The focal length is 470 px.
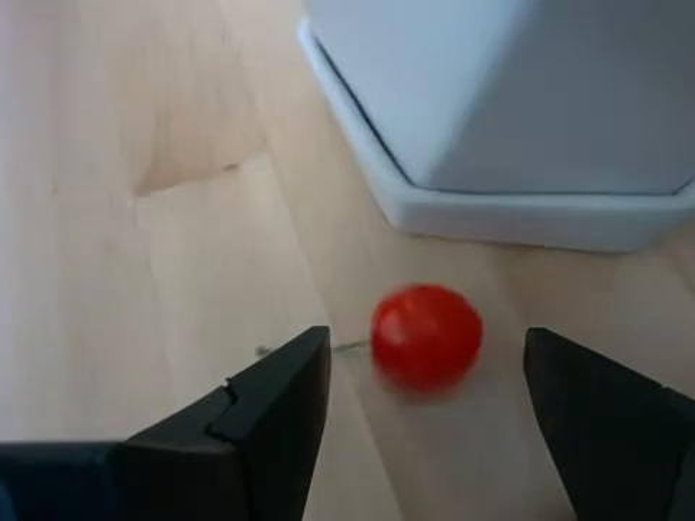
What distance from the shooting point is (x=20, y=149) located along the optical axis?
0.548 feet

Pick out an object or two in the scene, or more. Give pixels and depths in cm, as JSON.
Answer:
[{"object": "hexagonal plant pot", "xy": [542, 130], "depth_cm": 8.7}]

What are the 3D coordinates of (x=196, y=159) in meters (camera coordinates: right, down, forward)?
(-0.049, -0.033, 0.156)

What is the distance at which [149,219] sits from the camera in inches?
5.83

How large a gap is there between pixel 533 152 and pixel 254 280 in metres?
0.081

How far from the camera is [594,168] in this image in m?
0.100

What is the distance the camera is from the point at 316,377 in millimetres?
91

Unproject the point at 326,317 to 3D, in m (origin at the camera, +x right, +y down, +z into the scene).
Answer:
(-0.005, 0.015, 0.127)

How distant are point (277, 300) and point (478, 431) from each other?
0.063 m

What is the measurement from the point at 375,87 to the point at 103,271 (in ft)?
0.308

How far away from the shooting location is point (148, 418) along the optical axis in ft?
0.396

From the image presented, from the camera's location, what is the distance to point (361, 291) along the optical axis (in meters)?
0.129

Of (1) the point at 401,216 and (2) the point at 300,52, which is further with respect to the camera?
(2) the point at 300,52

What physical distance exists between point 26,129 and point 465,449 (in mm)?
177

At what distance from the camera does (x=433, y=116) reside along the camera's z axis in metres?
0.094

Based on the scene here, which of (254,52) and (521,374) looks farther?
(254,52)

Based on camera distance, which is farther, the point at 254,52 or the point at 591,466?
the point at 254,52

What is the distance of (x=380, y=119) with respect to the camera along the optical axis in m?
0.117
